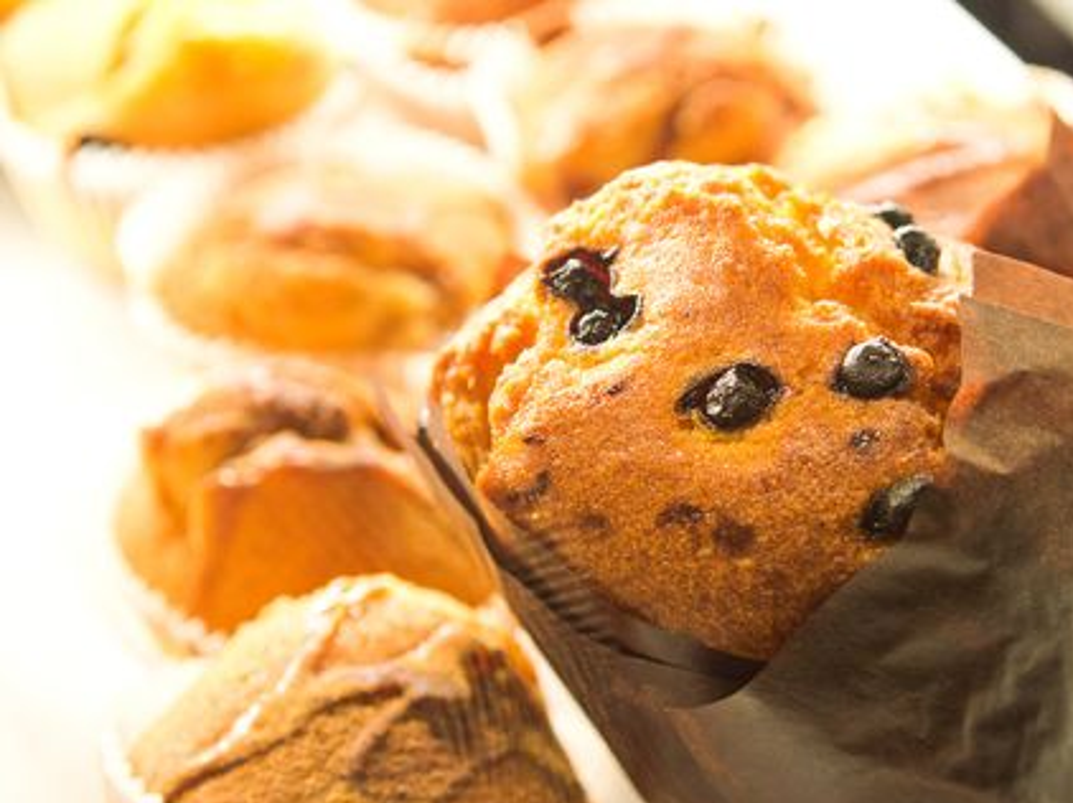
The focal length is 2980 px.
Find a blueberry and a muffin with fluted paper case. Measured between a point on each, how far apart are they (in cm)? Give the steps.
Blueberry: at (733, 397), depth: about 37.4 cm
Muffin with fluted paper case: at (331, 250), depth: about 55.8 cm
Difference across the image: about 7.7 cm
Depth difference = 55.8 - 37.4 = 18.4 cm
Total distance = sqrt(difference across the image^2 + depth difference^2) = sqrt(7.7^2 + 18.4^2) = 19.9 cm
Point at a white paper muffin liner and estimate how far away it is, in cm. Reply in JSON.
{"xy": [199, 199], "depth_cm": 58.8}
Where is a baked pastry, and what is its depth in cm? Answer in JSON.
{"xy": [713, 397], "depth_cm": 37.4}
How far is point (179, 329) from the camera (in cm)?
57.1
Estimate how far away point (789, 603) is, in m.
0.376
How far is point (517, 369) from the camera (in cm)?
38.5
